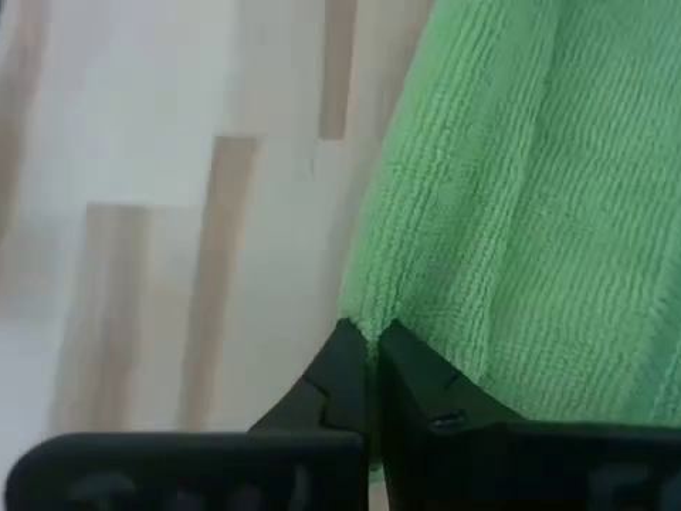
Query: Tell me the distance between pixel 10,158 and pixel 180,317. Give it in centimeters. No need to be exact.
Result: 9
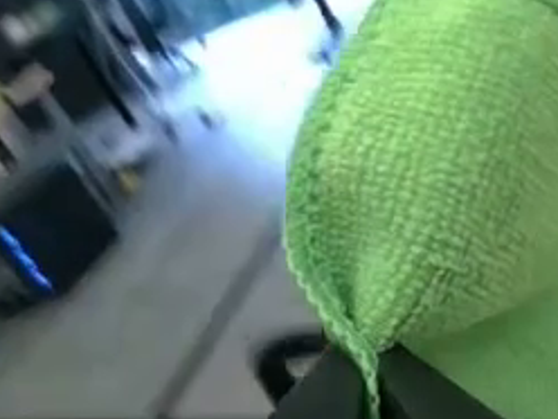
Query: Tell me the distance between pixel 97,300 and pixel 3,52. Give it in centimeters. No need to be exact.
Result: 183
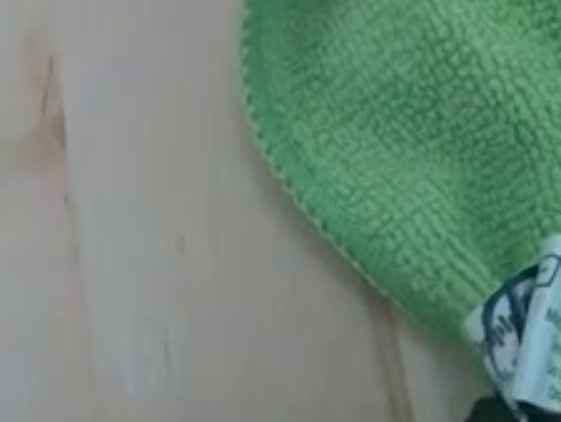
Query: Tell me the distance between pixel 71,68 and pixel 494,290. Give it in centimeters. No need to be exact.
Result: 7
